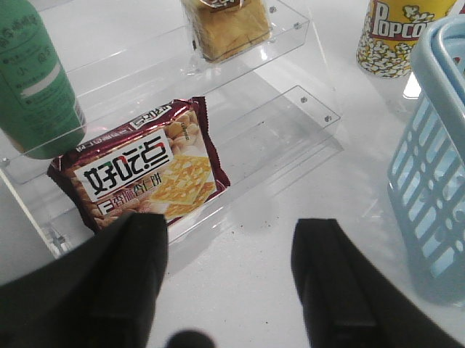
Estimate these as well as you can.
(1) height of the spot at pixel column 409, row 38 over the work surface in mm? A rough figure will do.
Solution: 75 millimeters.
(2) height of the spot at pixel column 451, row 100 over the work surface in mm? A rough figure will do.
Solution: 183 millimeters.
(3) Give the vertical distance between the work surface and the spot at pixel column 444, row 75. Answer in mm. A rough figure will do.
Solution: 186 millimeters.
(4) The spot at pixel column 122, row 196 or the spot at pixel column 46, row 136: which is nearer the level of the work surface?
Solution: The spot at pixel column 122, row 196.
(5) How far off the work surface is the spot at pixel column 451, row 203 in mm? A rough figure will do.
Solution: 105 millimeters.
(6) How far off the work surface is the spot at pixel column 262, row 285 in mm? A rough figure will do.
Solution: 0 millimeters.
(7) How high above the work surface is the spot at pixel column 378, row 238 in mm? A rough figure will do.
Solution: 0 millimeters.
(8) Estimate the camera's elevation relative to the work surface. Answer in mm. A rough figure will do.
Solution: 355 millimeters.
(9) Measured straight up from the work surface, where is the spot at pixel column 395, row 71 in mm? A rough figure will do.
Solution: 17 millimeters.
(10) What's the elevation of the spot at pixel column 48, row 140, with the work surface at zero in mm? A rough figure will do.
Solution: 126 millimeters.
